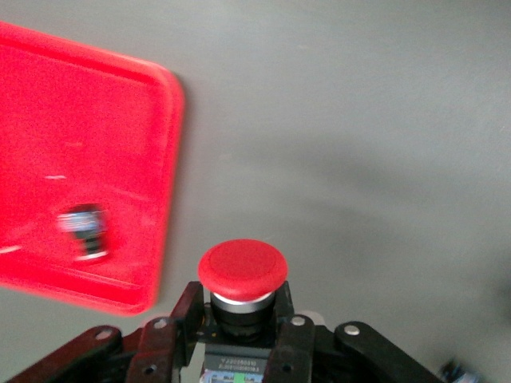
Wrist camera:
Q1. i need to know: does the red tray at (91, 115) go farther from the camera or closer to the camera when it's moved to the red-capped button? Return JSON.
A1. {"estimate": "closer"}

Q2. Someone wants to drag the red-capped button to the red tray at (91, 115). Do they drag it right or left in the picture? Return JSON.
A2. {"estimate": "left"}

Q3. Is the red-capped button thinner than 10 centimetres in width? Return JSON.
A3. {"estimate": true}

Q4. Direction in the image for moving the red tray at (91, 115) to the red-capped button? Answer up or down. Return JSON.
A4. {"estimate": "down"}

